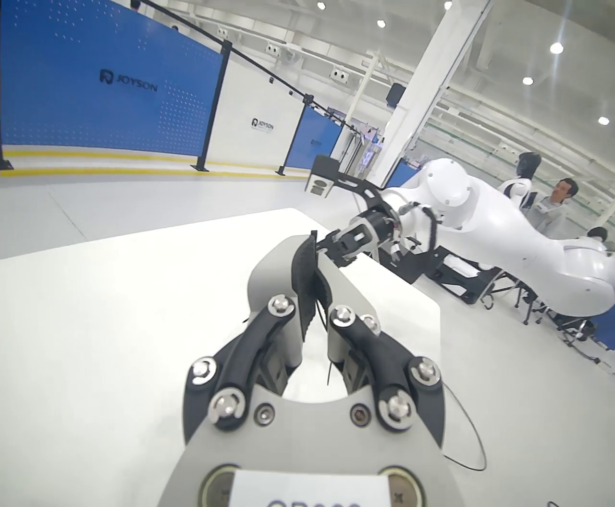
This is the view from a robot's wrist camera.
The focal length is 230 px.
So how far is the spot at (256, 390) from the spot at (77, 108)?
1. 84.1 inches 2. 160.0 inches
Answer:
1.
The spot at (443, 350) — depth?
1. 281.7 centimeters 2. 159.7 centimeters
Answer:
2.
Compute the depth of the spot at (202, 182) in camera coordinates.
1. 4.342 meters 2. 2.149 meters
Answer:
2.
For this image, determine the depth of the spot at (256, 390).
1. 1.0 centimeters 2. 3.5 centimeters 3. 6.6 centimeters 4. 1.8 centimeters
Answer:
3.
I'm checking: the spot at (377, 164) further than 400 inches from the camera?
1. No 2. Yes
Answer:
1.
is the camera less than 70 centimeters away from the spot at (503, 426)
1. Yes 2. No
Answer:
2.
